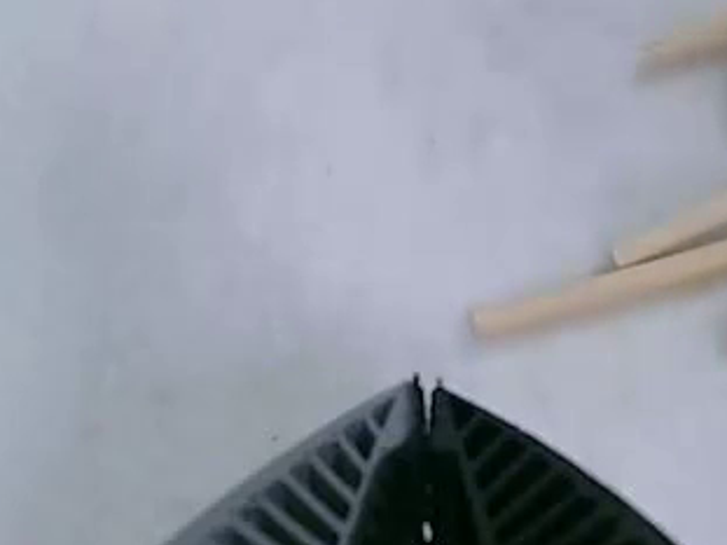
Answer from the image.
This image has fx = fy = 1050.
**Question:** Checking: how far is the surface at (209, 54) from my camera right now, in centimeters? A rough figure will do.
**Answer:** About 21 cm.

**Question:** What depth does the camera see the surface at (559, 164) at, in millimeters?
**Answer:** About 177 mm.

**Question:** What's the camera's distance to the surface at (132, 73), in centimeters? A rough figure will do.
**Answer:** About 21 cm.

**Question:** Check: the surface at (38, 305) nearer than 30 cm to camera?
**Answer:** Yes.

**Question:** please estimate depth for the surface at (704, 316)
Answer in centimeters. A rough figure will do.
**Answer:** About 16 cm.

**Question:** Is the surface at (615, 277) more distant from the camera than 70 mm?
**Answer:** Yes.

